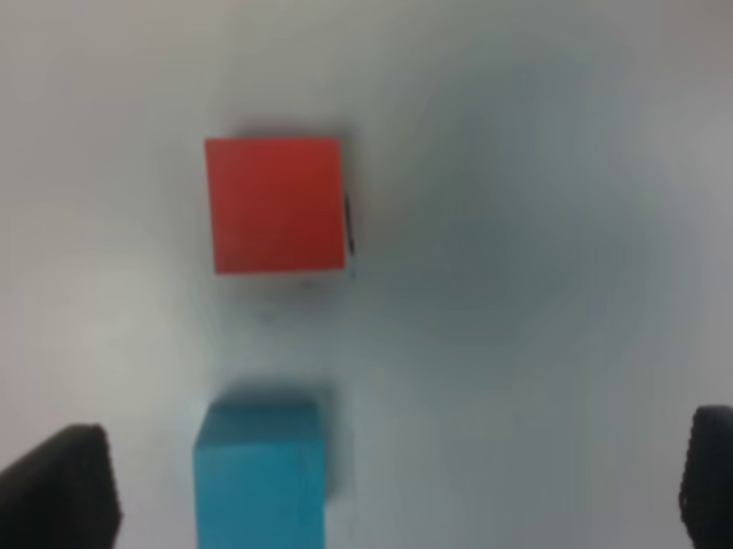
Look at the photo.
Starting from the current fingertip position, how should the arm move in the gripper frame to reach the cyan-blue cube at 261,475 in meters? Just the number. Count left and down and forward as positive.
0.033, 0.067, 0.078
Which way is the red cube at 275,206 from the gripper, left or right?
left
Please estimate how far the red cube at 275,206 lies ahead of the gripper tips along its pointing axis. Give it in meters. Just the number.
0.105
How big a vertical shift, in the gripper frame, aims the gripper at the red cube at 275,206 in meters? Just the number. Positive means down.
-0.012
